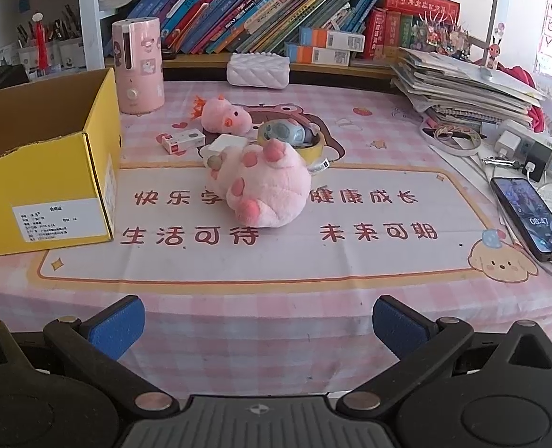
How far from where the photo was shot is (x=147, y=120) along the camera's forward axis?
53.3cm

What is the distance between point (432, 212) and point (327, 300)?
0.640 feet

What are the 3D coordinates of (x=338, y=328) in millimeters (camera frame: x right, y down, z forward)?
(52, 86, 279)

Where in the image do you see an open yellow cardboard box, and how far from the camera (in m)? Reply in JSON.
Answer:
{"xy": [13, 193], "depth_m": 0.249}

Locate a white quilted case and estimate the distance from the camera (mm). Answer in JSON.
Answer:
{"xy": [257, 69], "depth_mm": 639}

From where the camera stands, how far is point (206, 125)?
0.489m

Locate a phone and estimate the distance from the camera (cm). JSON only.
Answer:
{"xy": [530, 217], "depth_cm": 38.1}

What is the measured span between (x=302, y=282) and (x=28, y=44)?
102.2 cm

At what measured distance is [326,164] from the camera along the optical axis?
453mm

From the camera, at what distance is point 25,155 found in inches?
9.16

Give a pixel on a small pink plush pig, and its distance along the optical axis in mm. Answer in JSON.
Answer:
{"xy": [225, 115], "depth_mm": 473}

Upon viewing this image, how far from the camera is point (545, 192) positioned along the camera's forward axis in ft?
1.440

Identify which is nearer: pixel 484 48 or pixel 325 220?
pixel 325 220

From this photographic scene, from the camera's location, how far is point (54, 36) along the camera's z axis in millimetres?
743

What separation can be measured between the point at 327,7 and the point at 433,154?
1.450 feet

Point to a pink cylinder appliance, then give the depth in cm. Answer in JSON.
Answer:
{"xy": [138, 66], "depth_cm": 50.0}

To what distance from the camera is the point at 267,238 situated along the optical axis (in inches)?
13.39

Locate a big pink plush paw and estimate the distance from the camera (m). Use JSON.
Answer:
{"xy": [265, 189], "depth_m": 0.312}

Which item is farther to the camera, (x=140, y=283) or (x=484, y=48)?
(x=484, y=48)

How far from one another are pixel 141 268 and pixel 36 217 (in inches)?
4.42

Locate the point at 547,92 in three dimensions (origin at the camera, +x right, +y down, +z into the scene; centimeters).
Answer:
(89.7, -41.8, 84.1)

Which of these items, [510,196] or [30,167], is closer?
[30,167]

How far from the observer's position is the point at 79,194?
10.79 inches
